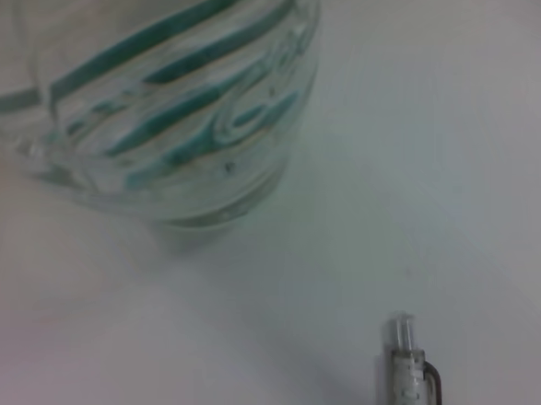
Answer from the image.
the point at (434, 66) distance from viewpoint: 20 cm
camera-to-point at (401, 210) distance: 20 cm
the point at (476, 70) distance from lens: 20 cm
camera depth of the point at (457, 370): 19 cm
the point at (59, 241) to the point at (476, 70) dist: 16 cm
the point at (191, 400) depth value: 19 cm
